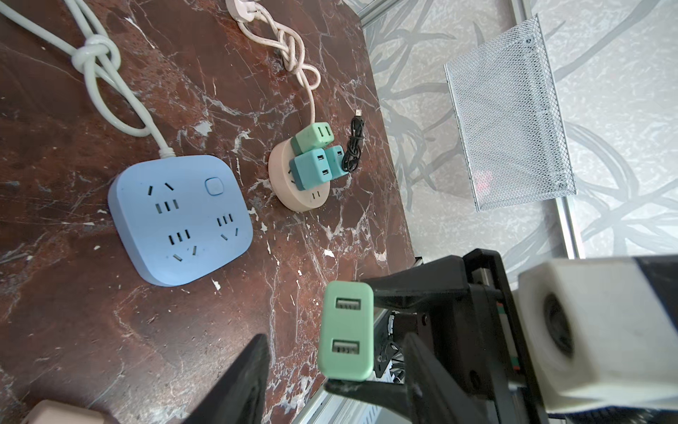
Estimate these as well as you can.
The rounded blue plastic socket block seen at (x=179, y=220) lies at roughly 19.8 cm from the camera.
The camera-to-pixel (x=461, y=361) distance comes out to 13.4 cm.
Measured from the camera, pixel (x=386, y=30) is 72.7 cm away.
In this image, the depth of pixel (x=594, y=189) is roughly 54.3 cm.
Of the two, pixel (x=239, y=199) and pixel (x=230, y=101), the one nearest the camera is pixel (x=239, y=199).
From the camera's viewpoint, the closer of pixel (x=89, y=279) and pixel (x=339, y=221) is pixel (x=89, y=279).
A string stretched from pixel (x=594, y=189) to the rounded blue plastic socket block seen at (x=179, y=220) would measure 79.8 cm.
